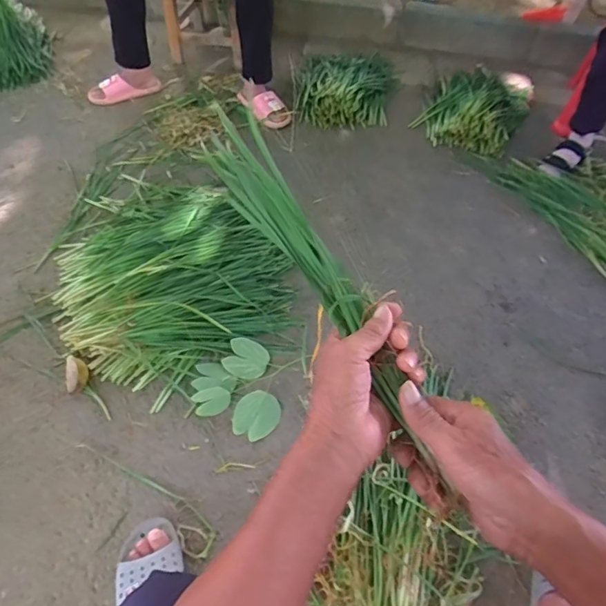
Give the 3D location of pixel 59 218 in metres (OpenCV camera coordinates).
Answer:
(-0.614, -0.213, 1.230)

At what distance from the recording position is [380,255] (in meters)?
1.216

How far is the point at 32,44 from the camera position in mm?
1649

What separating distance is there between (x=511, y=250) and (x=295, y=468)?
1063 mm

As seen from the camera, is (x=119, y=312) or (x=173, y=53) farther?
(x=173, y=53)

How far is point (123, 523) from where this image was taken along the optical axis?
2.698 feet

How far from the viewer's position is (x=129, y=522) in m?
0.823

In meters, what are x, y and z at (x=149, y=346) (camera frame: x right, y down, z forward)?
(-0.311, 0.089, 0.987)

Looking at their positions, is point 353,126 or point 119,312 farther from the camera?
point 353,126

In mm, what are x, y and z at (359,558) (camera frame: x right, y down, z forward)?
(90, 410, 781)

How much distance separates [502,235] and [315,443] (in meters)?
1.076

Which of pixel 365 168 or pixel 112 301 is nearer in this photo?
pixel 112 301

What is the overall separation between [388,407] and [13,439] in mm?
788

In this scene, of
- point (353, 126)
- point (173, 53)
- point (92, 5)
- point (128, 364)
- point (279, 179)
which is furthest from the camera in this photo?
point (92, 5)

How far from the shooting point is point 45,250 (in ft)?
3.838

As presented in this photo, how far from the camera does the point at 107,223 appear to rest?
1202 millimetres

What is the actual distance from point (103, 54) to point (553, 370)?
1.697 meters

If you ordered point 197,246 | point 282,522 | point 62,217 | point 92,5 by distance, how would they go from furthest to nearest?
point 92,5, point 62,217, point 197,246, point 282,522

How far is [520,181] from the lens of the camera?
1.345 metres

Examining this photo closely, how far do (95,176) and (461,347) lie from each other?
104.4 cm

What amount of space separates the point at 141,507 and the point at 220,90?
1.296 meters

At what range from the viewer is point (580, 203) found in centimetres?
126.7

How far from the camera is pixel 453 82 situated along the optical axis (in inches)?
63.39
